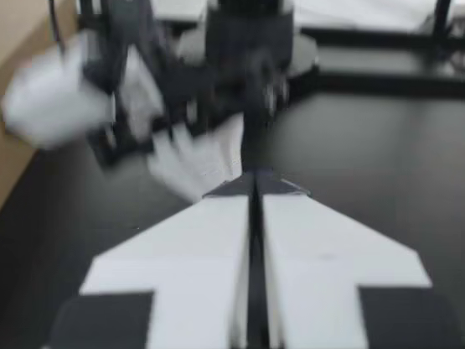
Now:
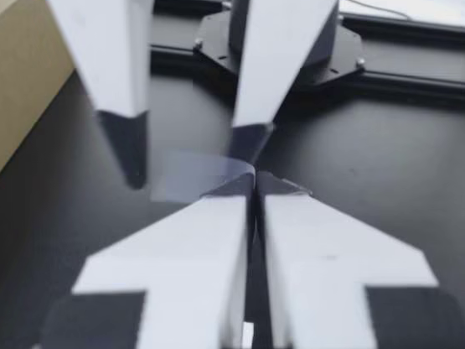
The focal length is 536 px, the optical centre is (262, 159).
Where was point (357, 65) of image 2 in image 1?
[314, 66]
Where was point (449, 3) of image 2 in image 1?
[390, 11]
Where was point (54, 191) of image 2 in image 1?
[78, 178]
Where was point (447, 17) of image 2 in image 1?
[390, 22]
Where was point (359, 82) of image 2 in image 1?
[317, 79]
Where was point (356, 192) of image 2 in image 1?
[319, 162]
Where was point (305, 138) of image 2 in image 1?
[275, 125]
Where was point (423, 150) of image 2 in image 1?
[372, 127]
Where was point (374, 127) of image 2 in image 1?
[332, 113]
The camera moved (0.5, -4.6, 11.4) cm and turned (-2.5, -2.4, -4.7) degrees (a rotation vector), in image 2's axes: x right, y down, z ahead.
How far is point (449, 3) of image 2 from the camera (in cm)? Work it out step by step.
In image 1: (390, 11)
Lens distortion: small
With the camera's turn undone = (390, 11) rotated by (2.5, 2.4, 4.7) degrees = (429, -4)
Parallax in x = 429 - 449 = -20 px
Pixels from centre = 429 - 262 = 167 px
Depth = (focal length · move right - pixels from centre · move ahead) / parallax = (536 · 0.5 - 167 · 11.4) / (-20) = (268 - 1903.8) / (-20) = -1635.8 / (-20) = 81.8 cm
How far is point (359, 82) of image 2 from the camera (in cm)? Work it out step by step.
In image 1: (317, 79)
Lens distortion: small
With the camera's turn undone = (317, 79) rotated by (2.5, 2.4, 4.7) degrees = (348, 60)
Parallax in y = 60 - 82 = -22 px
Pixels from centre = 60 - 159 = -99 px
Depth = (focal length · move down - pixels from centre · move ahead) / parallax = (536 · (-4.6) - (-99) · 11.4) / (-22) = (-2465.6 - (-1128.6)) / (-22) = -1337 / (-22) = 60.8 cm
